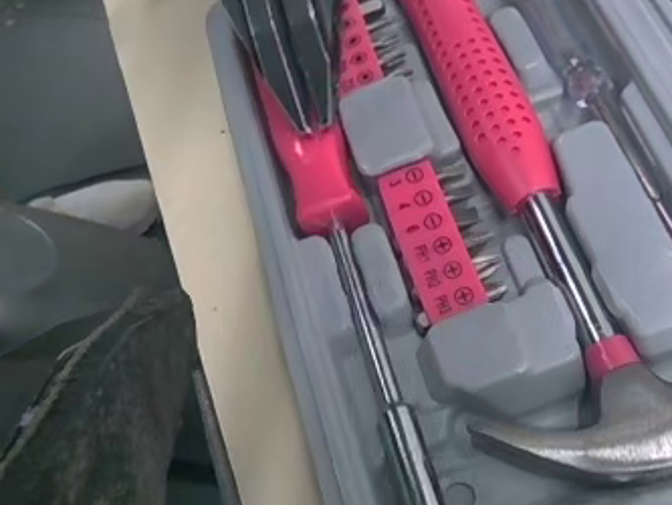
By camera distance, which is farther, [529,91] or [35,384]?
[529,91]

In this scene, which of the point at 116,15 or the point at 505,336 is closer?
the point at 505,336

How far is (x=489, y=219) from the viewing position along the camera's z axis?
0.719 ft

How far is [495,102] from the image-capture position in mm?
220

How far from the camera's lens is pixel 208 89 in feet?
0.905

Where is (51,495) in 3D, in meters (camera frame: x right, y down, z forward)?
(-0.022, 0.019, 0.065)

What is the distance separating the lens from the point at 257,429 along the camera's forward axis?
21.7cm

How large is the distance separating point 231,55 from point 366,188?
0.216 ft

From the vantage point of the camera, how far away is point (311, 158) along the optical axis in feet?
0.749

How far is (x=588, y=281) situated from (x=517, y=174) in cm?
3.5

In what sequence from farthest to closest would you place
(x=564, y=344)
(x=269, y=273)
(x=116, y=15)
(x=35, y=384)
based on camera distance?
1. (x=116, y=15)
2. (x=269, y=273)
3. (x=564, y=344)
4. (x=35, y=384)

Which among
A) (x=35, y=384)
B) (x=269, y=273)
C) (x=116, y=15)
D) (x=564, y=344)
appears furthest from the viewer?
(x=116, y=15)

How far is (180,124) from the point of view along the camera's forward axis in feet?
0.890

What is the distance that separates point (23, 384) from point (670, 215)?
17.7cm

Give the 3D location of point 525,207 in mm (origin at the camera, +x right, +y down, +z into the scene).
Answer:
(51, -12, 211)

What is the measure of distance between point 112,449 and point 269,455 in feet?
0.465

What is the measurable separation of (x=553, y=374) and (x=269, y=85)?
0.115 metres

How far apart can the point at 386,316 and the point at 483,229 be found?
0.037 meters

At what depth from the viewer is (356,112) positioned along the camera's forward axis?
0.233 m

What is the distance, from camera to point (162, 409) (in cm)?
9.1

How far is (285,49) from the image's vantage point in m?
0.226

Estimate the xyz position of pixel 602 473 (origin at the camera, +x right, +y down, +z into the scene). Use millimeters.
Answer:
(60, 50, 177)
